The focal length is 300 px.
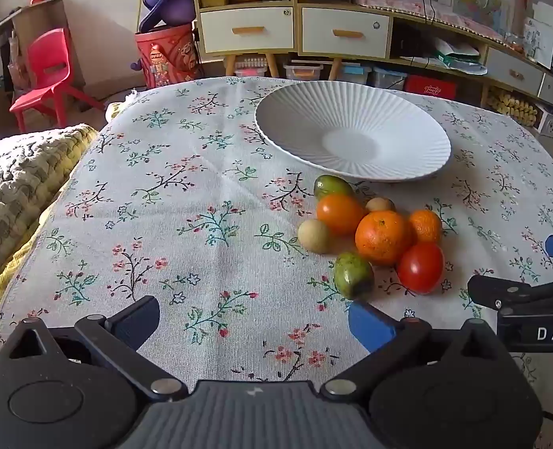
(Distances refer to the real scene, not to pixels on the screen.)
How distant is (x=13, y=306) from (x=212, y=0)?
1.171m

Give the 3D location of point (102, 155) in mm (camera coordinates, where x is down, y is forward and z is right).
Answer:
(-84, 299, -203)

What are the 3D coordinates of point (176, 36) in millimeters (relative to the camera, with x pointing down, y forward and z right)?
(-762, 966, -386)

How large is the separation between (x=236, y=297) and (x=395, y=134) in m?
0.254

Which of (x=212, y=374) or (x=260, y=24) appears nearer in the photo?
(x=212, y=374)

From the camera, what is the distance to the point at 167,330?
171 millimetres

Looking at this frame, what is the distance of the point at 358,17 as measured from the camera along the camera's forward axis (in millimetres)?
911

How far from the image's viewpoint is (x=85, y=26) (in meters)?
1.027

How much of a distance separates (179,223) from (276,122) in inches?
5.66

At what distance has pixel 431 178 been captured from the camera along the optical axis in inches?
11.04

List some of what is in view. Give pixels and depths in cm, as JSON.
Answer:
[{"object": "red chair", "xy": [48, 76], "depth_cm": 93.4}, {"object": "red bucket", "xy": [167, 60], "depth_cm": 101.7}, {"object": "orange tomato", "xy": [340, 213], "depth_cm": 21.6}, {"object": "red tomato", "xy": [420, 267], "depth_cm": 17.7}, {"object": "drawer cabinet", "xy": [295, 29], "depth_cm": 96.4}, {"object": "white ribbed plate", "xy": [402, 120], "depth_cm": 31.7}]

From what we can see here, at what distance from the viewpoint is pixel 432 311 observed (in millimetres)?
181

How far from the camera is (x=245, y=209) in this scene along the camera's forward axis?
0.804 ft

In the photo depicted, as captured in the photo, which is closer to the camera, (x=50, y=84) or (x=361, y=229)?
(x=361, y=229)

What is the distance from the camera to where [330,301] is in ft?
0.624

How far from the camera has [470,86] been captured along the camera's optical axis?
116.1 centimetres

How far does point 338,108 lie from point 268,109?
0.097 m
